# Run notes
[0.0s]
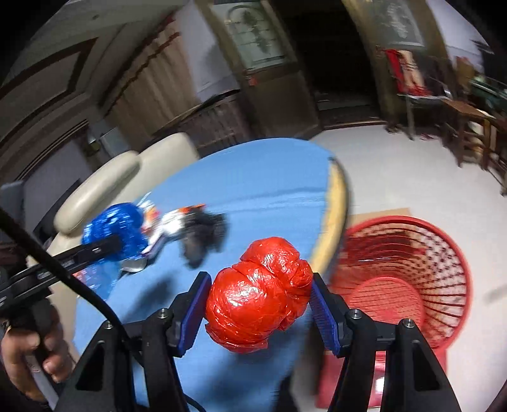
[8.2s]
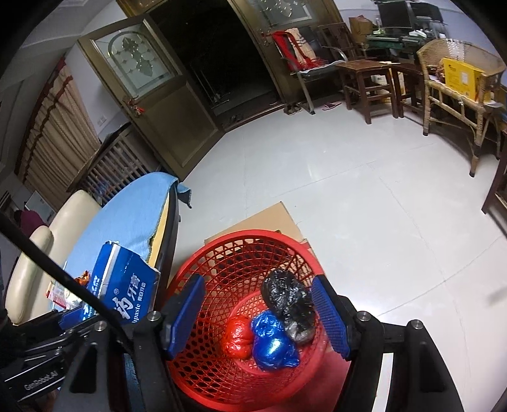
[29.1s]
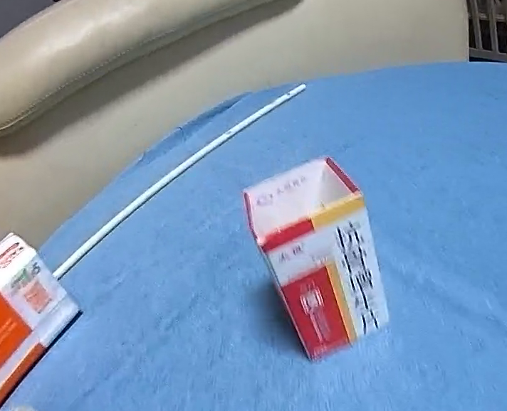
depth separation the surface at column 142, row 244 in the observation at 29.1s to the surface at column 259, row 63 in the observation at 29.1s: 25.0 cm
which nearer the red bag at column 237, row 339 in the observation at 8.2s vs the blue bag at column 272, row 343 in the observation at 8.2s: the blue bag
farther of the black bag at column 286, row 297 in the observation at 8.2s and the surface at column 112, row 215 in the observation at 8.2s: the surface at column 112, row 215 in the observation at 8.2s
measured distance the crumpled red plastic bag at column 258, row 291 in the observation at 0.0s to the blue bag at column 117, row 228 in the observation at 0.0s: 16.4 cm
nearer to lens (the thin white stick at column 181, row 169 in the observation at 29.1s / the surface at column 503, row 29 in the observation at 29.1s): the thin white stick at column 181, row 169 in the observation at 29.1s
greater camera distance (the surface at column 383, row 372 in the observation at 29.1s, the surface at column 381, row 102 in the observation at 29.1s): the surface at column 381, row 102 in the observation at 29.1s
